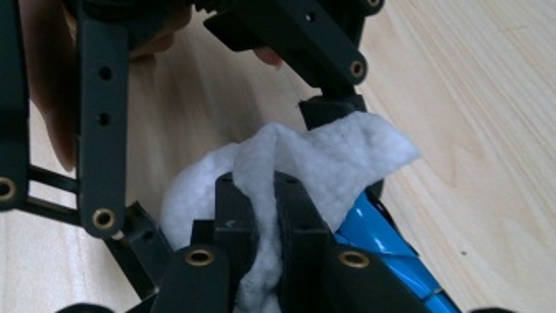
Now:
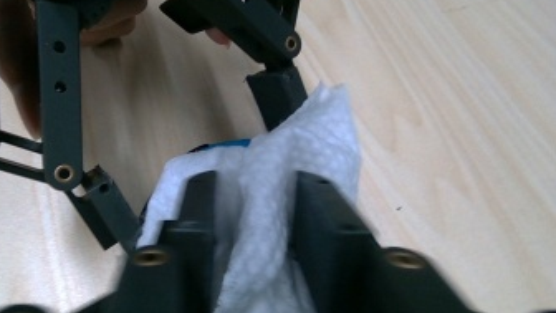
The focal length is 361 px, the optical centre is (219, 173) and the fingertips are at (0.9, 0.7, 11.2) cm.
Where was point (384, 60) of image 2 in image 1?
[439, 83]
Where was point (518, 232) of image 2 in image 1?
out of view
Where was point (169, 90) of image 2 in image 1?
[206, 110]
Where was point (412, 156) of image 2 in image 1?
[476, 192]
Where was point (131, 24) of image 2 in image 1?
[170, 40]
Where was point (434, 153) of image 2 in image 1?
[500, 189]
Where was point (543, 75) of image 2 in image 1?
out of view
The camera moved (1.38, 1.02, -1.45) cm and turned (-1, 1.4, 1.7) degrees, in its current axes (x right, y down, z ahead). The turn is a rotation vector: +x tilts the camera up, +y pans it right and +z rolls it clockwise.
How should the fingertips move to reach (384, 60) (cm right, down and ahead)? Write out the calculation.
Same point in image 1: (439, 83)
Lens distortion: small
With the camera's turn undone = (439, 83) rotated by (1, -1.4, -1.7) degrees = (425, 71)
Disparity in x = 425 - 384 = 41 px
Pixels from centre = 425 - 219 = 206 px
Depth = (focal length * move right - pixels from centre * move ahead) / disparity = (361 * 1.38 - 206 * (-1.45)) / 41 = (498.18 - (-298.7)) / 41 = 796.88 / 41 = 19.4 cm
Right of the camera = (x - centre x) * depth / focal length = (384 - 219) * 19.4 / 361 = 8.9 cm
Down from the camera = (y - centre y) * depth / focal length = (60 - 173) * 19.4 / 361 = -6.1 cm
Offset = (right, down, depth) - fingertips = (8.9, -6.1, 19.4) - (0.9, 0.7, 11.2) = (8.0, -6.8, 8.2) cm
Between the fingers? no
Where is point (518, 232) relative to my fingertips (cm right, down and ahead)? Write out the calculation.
Same point in image 1: out of view, so can't triangulate
Depth by eye: about 15.2 cm
Right of the camera = (x - centre x) * depth / focal length = (518 - 219) * 15.2 / 361 = 12.6 cm
Down from the camera = (y - centre y) * depth / focal length = (232 - 173) * 15.2 / 361 = 2.5 cm
Offset = (right, down, depth) - fingertips = (12.6, 2.5, 15.2) - (0.9, 0.7, 11.2) = (11.7, 1.8, 4.0) cm
Between the fingers? no
